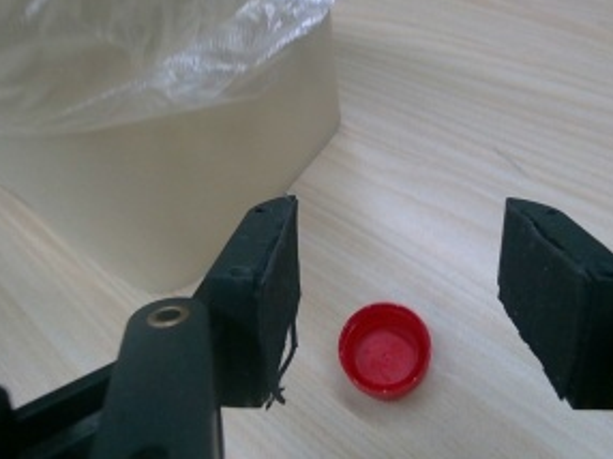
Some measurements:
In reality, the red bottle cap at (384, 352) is 3 centimeters wide.
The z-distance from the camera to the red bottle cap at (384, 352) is 17 centimeters.
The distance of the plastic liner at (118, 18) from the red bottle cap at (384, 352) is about 13 centimeters.
